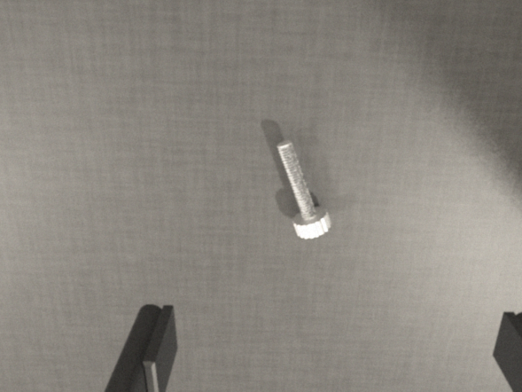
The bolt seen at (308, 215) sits 0.085 meters from the gripper's fingertips.
